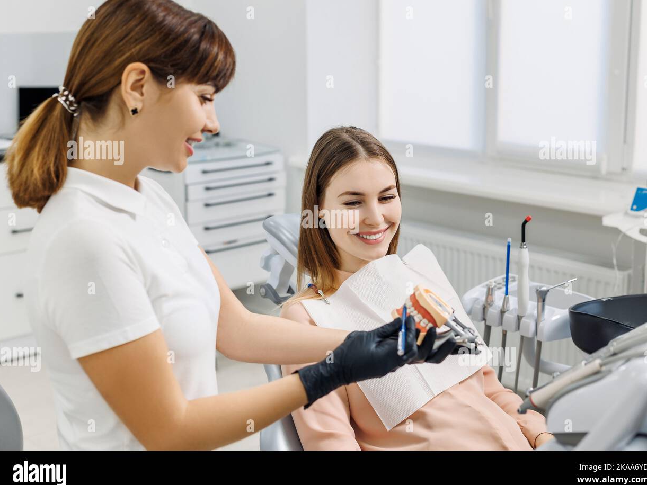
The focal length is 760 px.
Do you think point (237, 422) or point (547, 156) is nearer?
point (237, 422)

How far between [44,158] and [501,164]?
2.47 meters

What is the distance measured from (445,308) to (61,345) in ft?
1.85

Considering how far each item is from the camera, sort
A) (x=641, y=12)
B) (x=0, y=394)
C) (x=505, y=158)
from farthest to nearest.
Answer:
(x=505, y=158) > (x=641, y=12) > (x=0, y=394)

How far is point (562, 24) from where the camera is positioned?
2896 mm

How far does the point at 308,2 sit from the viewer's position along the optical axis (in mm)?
3391

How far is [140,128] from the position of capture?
1.08m

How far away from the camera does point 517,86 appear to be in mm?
3117

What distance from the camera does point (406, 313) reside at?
1159 mm

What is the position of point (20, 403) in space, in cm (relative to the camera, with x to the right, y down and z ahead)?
(-118, 63, 298)

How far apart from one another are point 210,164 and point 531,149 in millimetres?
1383

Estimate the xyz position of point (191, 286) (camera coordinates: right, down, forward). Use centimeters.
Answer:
(-20, 7, 115)

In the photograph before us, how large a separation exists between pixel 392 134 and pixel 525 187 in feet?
3.10

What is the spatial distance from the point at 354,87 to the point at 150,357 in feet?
9.18

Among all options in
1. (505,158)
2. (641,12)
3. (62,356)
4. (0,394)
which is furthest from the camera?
(505,158)

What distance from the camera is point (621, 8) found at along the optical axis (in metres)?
2.70

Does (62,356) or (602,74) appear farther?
(602,74)

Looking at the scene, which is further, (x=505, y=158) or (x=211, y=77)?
(x=505, y=158)

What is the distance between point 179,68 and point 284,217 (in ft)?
3.35

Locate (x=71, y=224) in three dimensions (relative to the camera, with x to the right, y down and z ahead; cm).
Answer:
(-33, -2, 99)

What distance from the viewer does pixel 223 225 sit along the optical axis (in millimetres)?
3468

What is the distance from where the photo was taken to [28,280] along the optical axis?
103cm
